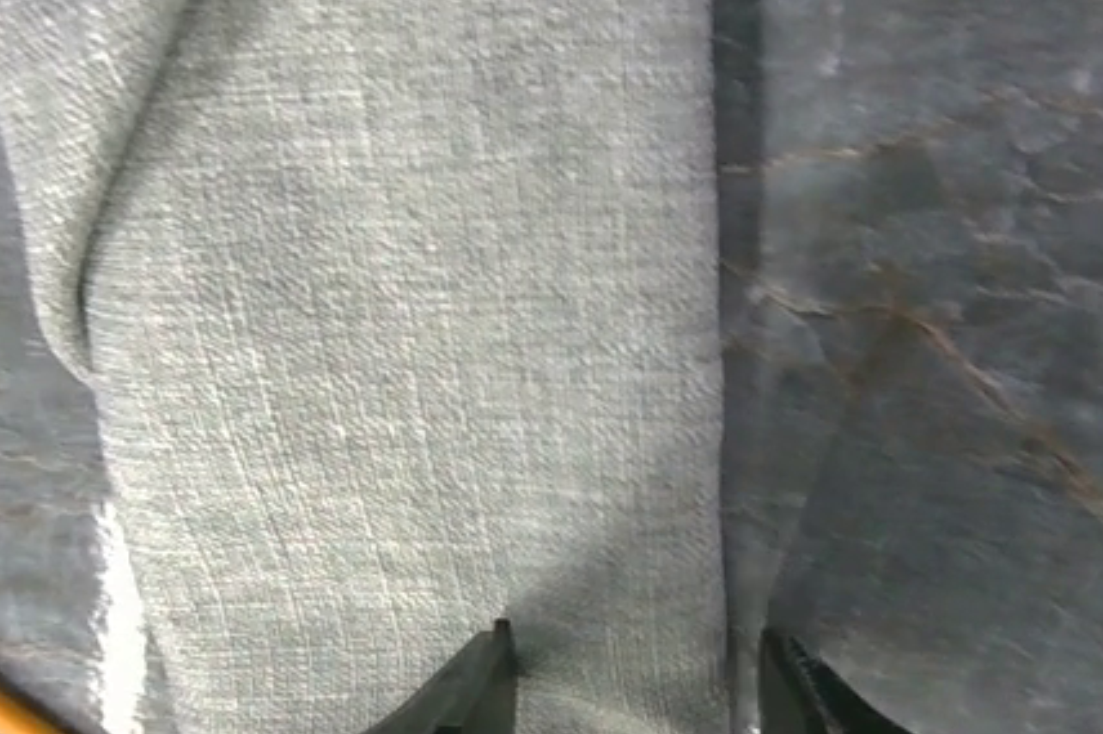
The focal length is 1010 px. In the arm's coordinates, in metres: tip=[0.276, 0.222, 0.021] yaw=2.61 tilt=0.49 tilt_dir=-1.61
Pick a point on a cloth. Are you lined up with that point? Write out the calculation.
Cloth: pixel (359, 158)
Going straight down, the gripper lands at: (637, 655)
Error right in the picture: about -0.036 m
Error up in the picture: about 0.069 m
Picture right, in the arm's axes = (cos(yaw), sin(yaw)) = (cos(2.61), sin(2.61)) = (-0.862, 0.507)
Picture up, in the arm's axes = (-sin(yaw), cos(yaw)) = (-0.507, -0.862)
Move = error right * picture right + error up * picture up = -0.036 * (-0.862, 0.507) + 0.069 * (-0.507, -0.862) = (-0.004, -0.078) m
New position = tip + move = (0.276, 0.222) + (-0.004, -0.078) = (0.272, 0.144) m
Length of the move = sqrt((-0.004)^2 + (-0.078)^2) = 0.078 m
Lined up (within 0.02 m)? 0.078 >= 0.02, so no
